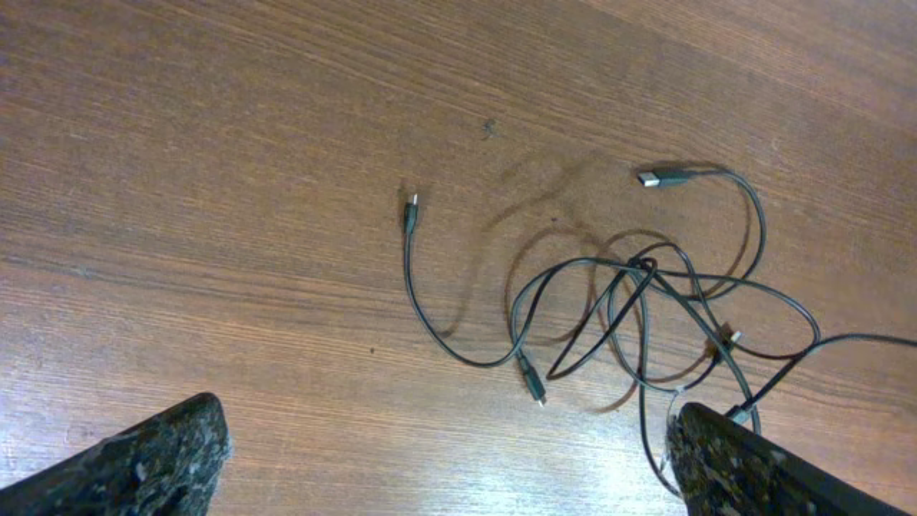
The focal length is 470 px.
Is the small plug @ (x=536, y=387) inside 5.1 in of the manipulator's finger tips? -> No.
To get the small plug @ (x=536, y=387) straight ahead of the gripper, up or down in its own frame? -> Down.
